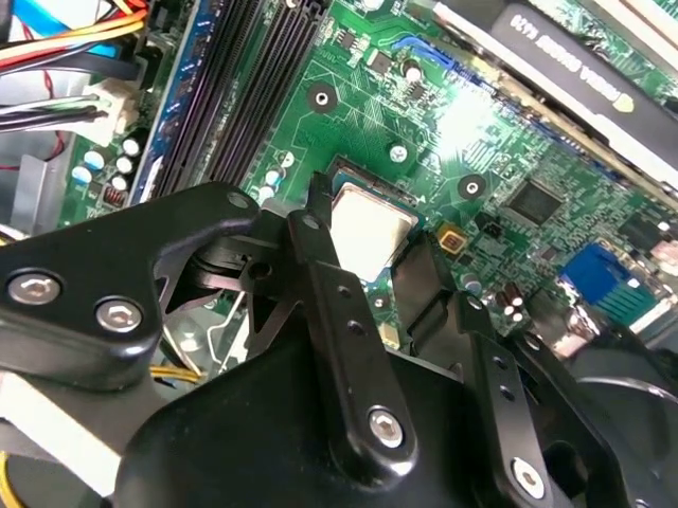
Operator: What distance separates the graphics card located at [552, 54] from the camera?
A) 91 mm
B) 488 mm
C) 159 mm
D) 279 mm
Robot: A)
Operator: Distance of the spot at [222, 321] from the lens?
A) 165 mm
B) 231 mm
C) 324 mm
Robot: B)
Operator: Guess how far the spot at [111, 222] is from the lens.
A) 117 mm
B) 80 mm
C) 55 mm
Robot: B)
